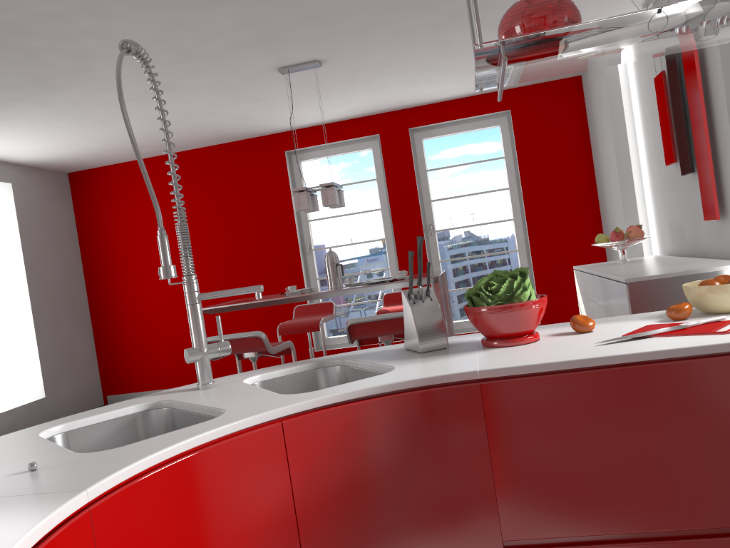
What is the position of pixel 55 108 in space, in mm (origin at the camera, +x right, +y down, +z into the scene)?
(-2282, -1216, 4658)

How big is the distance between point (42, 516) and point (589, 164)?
233 inches

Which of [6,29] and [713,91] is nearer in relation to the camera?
[6,29]

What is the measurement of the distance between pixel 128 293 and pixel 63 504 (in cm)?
640

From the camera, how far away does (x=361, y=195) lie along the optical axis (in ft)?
21.5

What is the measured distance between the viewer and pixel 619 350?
1419 millimetres

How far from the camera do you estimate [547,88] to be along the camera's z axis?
605 cm

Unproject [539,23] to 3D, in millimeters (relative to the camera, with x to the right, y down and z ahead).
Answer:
(430, -618, 1559)

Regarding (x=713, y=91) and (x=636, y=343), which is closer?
(x=636, y=343)

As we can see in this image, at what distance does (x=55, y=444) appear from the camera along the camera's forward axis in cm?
130

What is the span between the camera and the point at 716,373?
4.41 ft

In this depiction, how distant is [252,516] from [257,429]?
6.7 inches

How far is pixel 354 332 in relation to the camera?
3.53m

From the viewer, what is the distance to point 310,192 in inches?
181

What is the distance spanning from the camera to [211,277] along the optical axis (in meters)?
6.76

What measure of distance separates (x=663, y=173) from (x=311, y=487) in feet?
13.5

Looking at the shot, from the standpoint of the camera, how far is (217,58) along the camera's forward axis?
4.10m

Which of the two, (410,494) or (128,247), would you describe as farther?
(128,247)

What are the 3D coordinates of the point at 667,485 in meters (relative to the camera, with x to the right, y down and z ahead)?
(0.66, 0.46, 1.37)

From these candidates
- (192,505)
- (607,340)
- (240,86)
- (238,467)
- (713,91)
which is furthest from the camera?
(240,86)

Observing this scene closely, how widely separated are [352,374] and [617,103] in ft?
13.6

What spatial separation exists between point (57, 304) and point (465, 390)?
612cm

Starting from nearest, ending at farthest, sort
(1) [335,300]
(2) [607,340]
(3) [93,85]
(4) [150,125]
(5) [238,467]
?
(5) [238,467] → (2) [607,340] → (3) [93,85] → (4) [150,125] → (1) [335,300]
